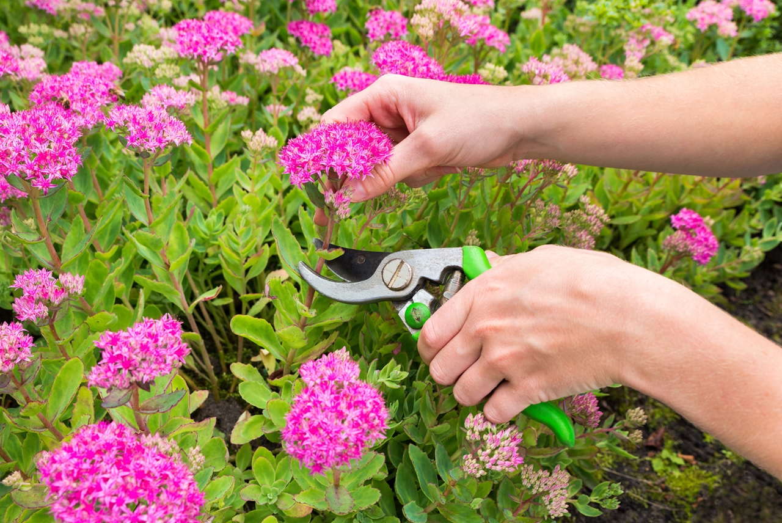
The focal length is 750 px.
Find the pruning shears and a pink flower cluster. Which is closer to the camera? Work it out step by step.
Pruning shears: pixel (415, 296), depth ≈ 49.5 cm
Pink flower cluster: pixel (334, 414), depth ≈ 40.2 cm
Comparison: 40.2 < 49.5
Closer: pink flower cluster
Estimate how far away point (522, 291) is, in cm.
43.5
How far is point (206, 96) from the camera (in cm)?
70.0
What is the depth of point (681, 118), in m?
0.541
